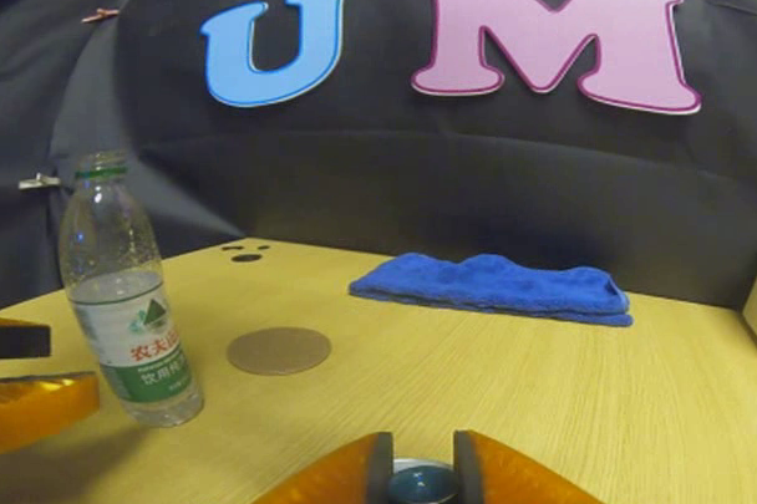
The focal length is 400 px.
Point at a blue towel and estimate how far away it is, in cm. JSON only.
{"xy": [493, 288], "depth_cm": 52.8}
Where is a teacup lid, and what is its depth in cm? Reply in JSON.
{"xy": [422, 497], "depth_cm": 10.2}
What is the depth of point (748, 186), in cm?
39.9
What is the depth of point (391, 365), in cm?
36.5
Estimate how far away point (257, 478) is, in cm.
20.9
